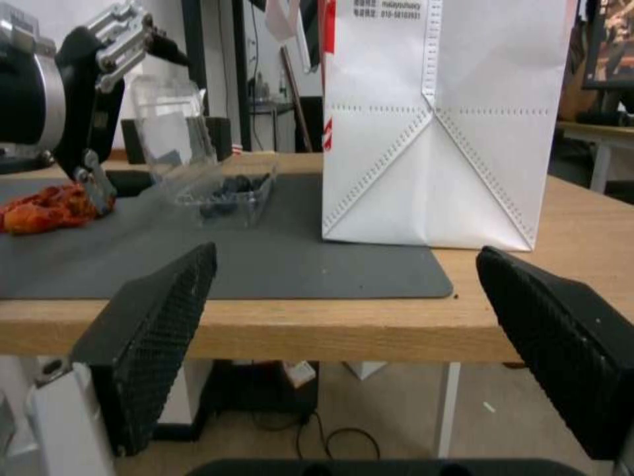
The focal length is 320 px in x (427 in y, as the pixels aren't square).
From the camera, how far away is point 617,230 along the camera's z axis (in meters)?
0.327

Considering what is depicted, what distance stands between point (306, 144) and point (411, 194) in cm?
246.4

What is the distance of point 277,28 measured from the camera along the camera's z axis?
382 mm

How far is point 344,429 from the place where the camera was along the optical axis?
1135mm

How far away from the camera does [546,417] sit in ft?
3.800

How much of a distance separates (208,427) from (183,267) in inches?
47.65

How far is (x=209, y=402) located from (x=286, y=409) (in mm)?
283

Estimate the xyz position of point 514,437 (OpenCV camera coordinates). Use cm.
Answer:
(67.8, 50.4, 108.3)

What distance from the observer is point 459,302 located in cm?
21.7

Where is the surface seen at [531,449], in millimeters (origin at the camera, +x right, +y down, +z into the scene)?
(710, 517, 1047)

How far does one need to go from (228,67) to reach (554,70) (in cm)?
126.2

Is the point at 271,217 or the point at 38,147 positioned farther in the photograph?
the point at 271,217

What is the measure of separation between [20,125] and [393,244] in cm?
28.9

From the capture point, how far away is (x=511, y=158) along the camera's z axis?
0.882 ft

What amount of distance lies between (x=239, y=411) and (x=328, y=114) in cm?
111.1

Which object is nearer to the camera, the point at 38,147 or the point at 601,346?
the point at 601,346

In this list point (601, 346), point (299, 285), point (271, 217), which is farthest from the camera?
point (271, 217)

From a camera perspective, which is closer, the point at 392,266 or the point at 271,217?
the point at 392,266

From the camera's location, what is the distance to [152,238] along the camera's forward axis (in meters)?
0.340

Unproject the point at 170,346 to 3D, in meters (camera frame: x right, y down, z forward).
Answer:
(-0.040, 0.022, 0.087)

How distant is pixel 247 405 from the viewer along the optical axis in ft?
3.816

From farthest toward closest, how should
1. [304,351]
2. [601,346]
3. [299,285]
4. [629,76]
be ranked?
[629,76] > [299,285] > [304,351] > [601,346]

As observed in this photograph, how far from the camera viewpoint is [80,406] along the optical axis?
6.1cm
